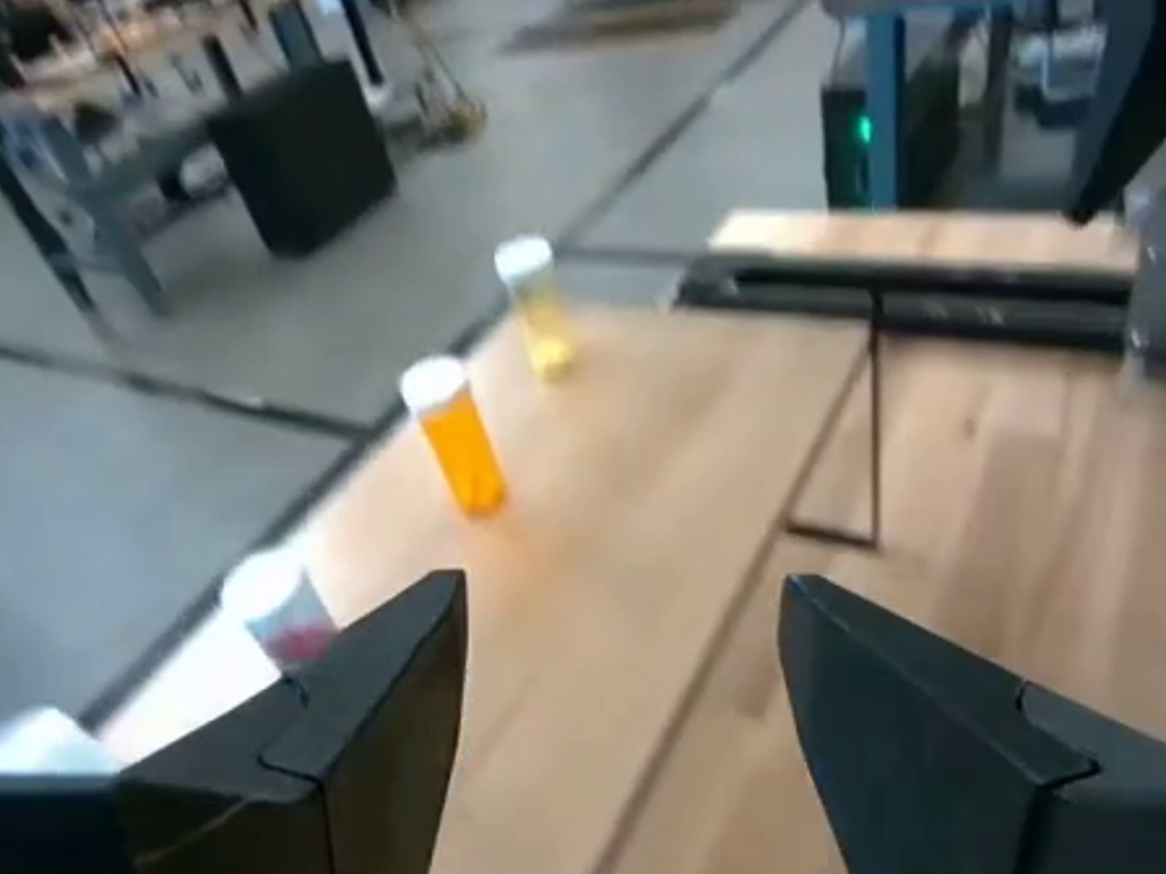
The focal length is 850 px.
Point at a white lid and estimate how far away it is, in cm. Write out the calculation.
Position in the image: (433, 381)
Endpoints: (405, 397), (465, 366)
Size in pixels = √((465 - 405)² + (397 - 366)²) = 68 px
Actual size ≈ 2.6 cm
Distance from the camera = focal length × actual size / size in pixels = 850 × 2.6 / 68 = 32.5 cm
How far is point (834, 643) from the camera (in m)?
0.090
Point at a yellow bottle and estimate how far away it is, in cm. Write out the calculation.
Position in the image: (524, 269)
Endpoints: (517, 237), (561, 371)
Size in pixels = √((561 - 517)² + (371 - 237)²) = 141 px
Actual size ≈ 6.8 cm
Distance from the camera = focal length × actual size / size in pixels = 850 × 6.8 / 141 = 41.0 cm
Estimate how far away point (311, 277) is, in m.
3.071
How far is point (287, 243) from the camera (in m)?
3.134
